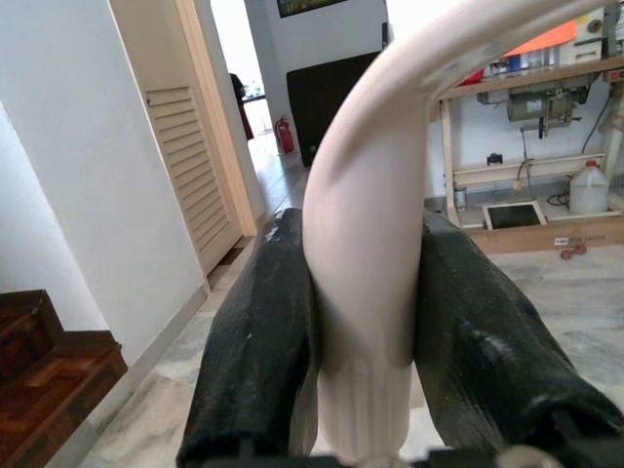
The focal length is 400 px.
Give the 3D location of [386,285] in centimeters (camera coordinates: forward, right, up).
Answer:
(6.6, 1.2, -1.0)

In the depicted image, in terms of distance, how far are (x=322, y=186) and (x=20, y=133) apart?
4.024 ft

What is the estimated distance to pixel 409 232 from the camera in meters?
0.064

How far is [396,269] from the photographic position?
0.214 ft

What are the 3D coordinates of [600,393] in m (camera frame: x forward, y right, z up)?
(0.080, 0.058, -0.034)

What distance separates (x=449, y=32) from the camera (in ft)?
0.276

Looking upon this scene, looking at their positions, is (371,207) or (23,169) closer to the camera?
(371,207)

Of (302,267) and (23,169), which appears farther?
(23,169)

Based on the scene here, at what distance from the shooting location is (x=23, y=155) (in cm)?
101.0

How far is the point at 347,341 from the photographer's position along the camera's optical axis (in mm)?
72

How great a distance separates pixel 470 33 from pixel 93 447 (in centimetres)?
134.0

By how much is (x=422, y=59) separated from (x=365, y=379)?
0.070 meters

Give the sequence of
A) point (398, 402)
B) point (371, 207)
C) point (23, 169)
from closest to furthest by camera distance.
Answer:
point (371, 207), point (398, 402), point (23, 169)

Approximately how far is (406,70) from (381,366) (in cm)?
6.2

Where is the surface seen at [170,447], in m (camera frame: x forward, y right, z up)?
(1.023, -0.375, -0.579)

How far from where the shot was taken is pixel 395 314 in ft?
0.226

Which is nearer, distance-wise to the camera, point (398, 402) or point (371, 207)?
point (371, 207)

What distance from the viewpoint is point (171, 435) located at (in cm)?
105.8

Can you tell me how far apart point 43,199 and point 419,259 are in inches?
48.35

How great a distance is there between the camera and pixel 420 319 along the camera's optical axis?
0.070m

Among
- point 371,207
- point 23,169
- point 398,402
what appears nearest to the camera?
point 371,207

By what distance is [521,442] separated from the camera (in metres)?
0.076
